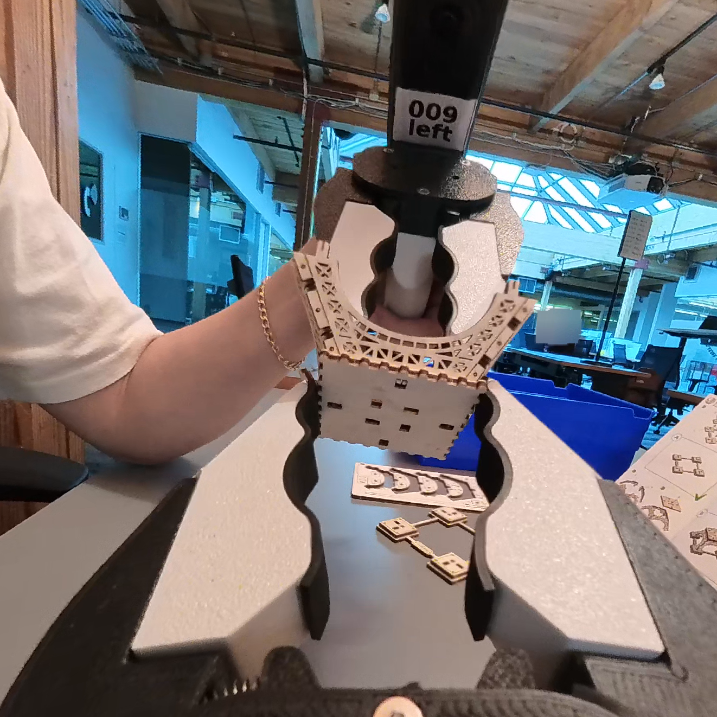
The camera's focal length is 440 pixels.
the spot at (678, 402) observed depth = 387 centimetres.
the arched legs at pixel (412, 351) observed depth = 12 centimetres.
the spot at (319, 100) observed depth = 520 centimetres.
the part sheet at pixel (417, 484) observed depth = 44 centimetres.
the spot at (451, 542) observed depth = 32 centimetres.
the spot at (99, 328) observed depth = 35 centimetres.
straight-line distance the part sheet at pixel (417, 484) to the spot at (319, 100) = 555 centimetres.
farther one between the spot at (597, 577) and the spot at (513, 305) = The spot at (513, 305).
